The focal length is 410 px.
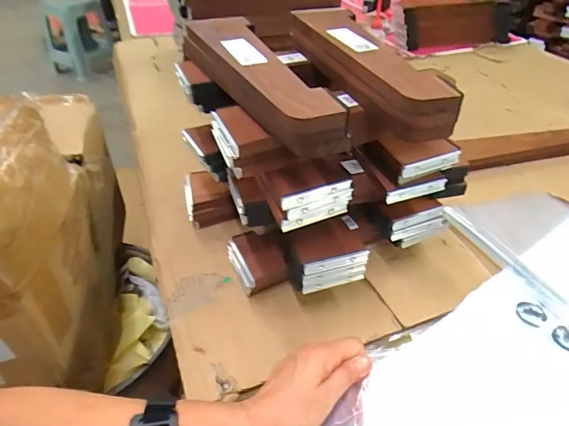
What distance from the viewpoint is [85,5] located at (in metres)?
2.289

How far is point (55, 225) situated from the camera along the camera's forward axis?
1.624ft

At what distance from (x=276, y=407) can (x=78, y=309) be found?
1.127 feet

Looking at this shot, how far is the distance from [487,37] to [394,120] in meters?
0.979

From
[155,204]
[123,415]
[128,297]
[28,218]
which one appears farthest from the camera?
[128,297]

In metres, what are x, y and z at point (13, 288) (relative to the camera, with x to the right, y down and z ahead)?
(-0.269, 0.075, 0.414)

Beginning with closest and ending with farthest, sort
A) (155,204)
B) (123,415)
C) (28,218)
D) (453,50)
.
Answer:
(123,415) → (28,218) → (155,204) → (453,50)

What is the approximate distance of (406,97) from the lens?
37.4 cm

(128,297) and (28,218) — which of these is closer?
(28,218)

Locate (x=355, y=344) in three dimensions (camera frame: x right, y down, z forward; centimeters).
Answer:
(6.9, 12.7, 40.0)

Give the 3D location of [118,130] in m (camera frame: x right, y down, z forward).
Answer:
(-0.666, -0.334, 1.672)

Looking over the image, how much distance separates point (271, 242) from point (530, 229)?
1.269ft

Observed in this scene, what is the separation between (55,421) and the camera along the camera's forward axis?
0.320 m

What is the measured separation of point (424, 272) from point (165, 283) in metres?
0.357

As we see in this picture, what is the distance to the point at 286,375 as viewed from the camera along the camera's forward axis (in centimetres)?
37.2

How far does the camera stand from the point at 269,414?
344mm

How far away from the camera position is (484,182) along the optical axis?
2.328 feet

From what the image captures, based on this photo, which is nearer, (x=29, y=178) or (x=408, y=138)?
(x=408, y=138)

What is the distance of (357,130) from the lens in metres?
0.470

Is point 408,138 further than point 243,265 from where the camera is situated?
No

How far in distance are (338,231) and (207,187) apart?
23.3 centimetres

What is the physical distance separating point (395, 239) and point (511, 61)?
83.2 cm

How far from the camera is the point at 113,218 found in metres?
0.796
